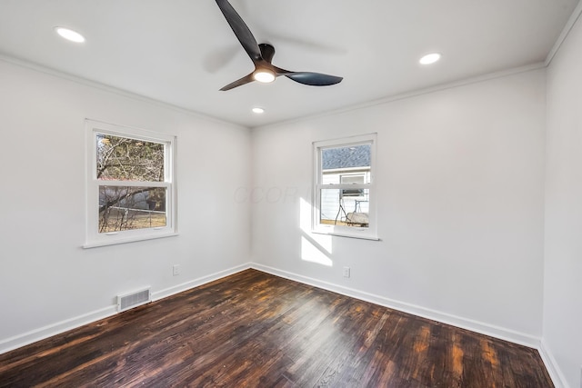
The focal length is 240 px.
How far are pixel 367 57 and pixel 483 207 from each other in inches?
69.8

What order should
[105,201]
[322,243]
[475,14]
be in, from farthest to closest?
[322,243] → [105,201] → [475,14]

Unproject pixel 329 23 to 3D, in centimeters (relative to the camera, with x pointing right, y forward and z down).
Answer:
(26, 165, -115)

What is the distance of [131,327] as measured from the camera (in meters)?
2.42

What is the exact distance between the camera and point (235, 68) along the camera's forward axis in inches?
88.2

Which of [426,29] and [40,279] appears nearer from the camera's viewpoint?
[426,29]

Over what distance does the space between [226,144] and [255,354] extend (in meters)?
2.91

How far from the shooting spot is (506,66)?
85.6 inches

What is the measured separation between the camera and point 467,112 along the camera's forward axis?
7.94ft

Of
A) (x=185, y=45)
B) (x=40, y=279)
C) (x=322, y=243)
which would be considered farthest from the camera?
(x=322, y=243)

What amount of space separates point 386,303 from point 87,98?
395 centimetres

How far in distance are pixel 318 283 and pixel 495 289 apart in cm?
197

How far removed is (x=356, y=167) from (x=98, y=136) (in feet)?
9.92

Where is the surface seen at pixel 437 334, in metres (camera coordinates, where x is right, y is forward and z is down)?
(1.39, 2.32, 1.34)

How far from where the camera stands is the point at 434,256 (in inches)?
103

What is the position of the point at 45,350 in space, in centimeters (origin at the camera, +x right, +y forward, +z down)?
(-207, 207, 132)

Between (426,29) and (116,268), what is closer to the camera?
(426,29)

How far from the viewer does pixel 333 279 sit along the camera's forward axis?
3.36 metres

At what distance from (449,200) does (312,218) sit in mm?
1723

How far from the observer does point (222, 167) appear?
382cm

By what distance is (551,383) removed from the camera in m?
1.75

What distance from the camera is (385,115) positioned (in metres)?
2.93
